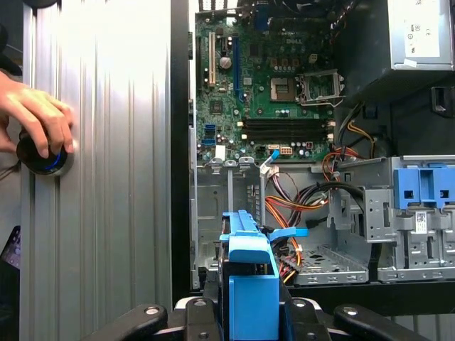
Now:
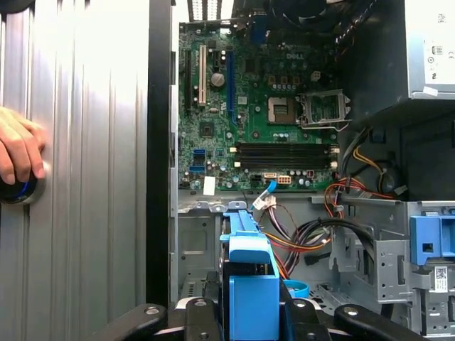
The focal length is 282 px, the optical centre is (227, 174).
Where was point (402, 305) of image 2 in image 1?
[388, 244]
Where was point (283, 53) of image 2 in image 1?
[283, 38]
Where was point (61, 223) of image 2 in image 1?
[88, 192]
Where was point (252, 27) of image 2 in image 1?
[255, 15]
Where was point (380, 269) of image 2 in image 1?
[369, 214]
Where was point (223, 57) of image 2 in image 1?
[230, 43]
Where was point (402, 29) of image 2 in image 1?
[385, 11]
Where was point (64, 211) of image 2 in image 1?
[90, 182]
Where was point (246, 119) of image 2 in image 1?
[251, 98]
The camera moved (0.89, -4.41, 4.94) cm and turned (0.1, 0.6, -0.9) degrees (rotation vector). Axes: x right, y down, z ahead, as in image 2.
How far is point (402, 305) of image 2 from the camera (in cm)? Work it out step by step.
In image 1: (388, 244)
Lens distortion: small
With the camera's turn undone = (388, 244) rotated by (-0.1, -0.6, 0.9) degrees = (383, 247)
Parallax in y = 247 − 305 = -58 px
Pixels from centre = 247 − 174 = 73 px
Depth = (focal length × move down − pixels from centre × move ahead) / parallax = (282 × (-4.41) − 73 × 4.94) / (-58) = (-1243.62 − 360.62) / (-58) = -1604.24 / (-58) = 27.7 cm
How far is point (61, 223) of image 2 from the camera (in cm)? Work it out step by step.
In image 1: (88, 192)
Lens distortion: small
With the camera's turn undone = (88, 192) rotated by (-0.1, -0.6, 0.9) degrees = (84, 190)
Parallax in y = 190 − 223 = -33 px
Pixels from centre = 190 − 174 = 16 px
Depth = (focal length × move down − pixels from centre × move ahead) / parallax = (282 × (-4.41) − 16 × 4.94) / (-33) = (-1243.62 − 79.04) / (-33) = -1322.66 / (-33) = 40.1 cm
